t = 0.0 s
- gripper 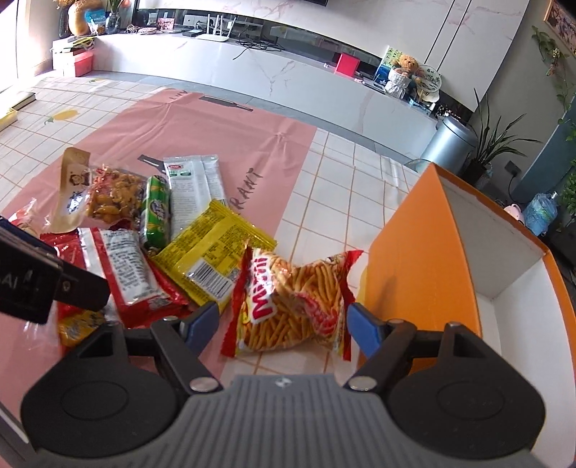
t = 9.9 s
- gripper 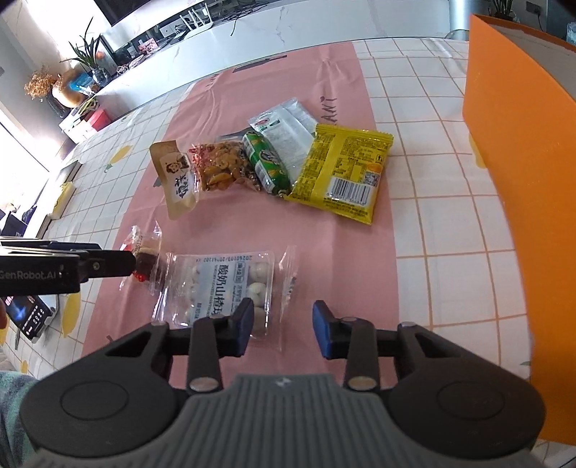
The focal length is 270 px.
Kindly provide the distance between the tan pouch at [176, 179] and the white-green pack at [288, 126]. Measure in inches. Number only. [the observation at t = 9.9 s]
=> 4.9
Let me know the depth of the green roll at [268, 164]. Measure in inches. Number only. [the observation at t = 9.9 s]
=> 8.5
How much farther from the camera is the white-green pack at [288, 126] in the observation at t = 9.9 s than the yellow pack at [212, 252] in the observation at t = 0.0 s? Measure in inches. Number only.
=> 2.3
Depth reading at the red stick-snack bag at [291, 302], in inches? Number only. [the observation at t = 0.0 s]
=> 6.5
